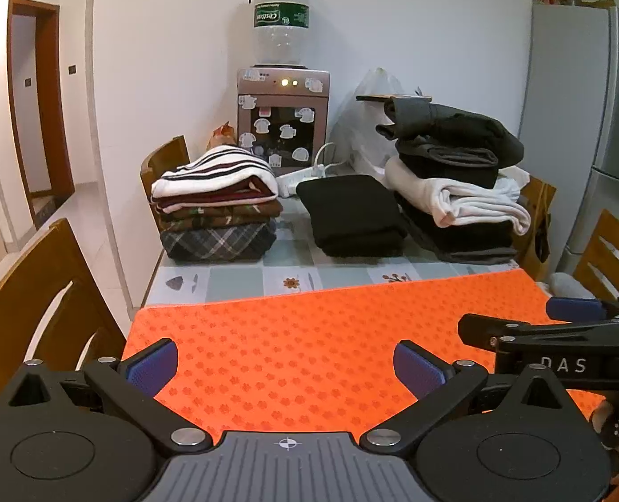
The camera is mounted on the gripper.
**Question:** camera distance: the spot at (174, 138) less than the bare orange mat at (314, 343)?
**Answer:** nope

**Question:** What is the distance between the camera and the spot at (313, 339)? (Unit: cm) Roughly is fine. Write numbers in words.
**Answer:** forty-six centimetres

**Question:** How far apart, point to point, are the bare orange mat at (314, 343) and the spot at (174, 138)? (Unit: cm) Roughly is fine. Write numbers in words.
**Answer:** eighty-nine centimetres

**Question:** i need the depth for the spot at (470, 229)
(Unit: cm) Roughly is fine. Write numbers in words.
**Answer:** sixty-six centimetres

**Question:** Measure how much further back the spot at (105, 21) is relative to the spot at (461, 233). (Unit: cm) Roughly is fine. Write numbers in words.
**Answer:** fifteen centimetres

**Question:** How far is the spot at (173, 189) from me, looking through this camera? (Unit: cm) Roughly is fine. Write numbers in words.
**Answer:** fifty-two centimetres

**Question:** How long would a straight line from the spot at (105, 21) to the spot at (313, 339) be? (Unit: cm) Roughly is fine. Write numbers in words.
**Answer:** one hundred twenty-five centimetres

